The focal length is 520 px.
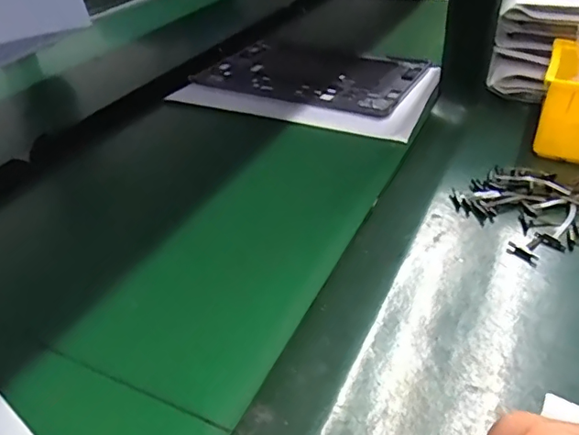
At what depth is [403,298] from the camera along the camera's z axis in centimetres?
32.0

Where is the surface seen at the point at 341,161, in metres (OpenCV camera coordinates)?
(0.051, -0.055, 0.508)

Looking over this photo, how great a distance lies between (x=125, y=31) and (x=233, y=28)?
26.6cm

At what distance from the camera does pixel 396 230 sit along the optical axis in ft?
1.21

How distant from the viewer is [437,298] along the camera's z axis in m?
0.32

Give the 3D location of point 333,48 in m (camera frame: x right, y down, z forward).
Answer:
(0.061, -0.230, 0.702)

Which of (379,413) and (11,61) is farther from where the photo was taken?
(11,61)

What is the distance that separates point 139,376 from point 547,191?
0.42m

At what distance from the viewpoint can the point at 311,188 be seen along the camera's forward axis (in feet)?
1.73

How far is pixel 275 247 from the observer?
1.780 feet

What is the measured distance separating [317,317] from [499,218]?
0.560ft

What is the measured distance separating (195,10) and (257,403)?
45.93 inches

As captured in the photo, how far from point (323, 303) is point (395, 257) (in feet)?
0.20

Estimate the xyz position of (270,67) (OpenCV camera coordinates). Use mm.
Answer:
(-24, -194, 668)

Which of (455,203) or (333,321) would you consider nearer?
(333,321)

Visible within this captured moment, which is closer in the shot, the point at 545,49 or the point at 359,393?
the point at 359,393

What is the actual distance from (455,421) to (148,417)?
15.9 cm

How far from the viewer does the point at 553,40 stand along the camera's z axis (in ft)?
1.63

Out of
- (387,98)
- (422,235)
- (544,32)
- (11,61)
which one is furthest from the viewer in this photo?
(11,61)

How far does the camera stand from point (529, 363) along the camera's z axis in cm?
28.5

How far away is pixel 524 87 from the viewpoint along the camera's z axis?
52.6 cm

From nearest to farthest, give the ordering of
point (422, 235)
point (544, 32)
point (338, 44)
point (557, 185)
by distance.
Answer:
1. point (422, 235)
2. point (557, 185)
3. point (544, 32)
4. point (338, 44)

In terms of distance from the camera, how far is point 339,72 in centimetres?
63.8
